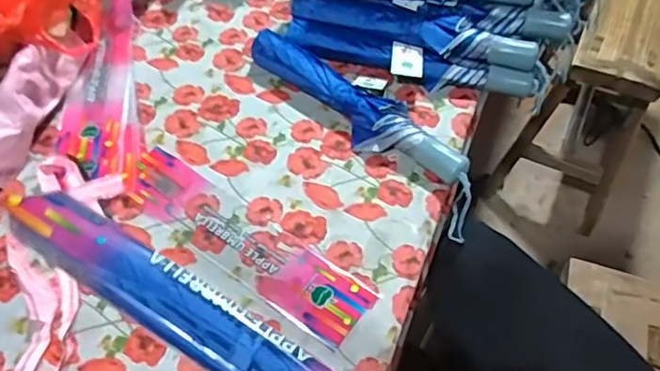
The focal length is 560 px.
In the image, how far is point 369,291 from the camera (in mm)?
583

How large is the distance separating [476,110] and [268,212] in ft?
1.03

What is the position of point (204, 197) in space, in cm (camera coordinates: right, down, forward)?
(-14.6, 1.4, 64.9)

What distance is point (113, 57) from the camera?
0.79m

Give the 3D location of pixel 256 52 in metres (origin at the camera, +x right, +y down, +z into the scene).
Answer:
(-0.099, -0.180, 0.758)

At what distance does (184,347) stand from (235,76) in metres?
0.51

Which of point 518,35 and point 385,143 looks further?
point 518,35

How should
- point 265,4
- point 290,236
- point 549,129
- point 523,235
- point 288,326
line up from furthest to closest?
1. point 549,129
2. point 523,235
3. point 265,4
4. point 290,236
5. point 288,326

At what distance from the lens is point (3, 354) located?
53.8 cm

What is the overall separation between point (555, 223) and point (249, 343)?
1.35 m

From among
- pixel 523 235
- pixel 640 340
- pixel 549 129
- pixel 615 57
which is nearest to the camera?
pixel 640 340

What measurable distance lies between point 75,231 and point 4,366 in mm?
270

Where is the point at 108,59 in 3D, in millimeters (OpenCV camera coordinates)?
(-312, -178, 788)

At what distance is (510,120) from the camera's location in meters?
1.51

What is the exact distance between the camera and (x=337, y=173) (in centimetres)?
67.0

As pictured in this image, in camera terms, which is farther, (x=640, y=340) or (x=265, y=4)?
(x=265, y=4)

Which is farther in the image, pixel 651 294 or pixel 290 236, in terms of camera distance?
pixel 651 294

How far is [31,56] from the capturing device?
0.68 m

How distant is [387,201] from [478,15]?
0.30 m

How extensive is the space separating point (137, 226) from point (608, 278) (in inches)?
23.16

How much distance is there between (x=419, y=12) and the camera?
767 millimetres

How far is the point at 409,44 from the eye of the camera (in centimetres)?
75.2

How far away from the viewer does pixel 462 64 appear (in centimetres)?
73.9
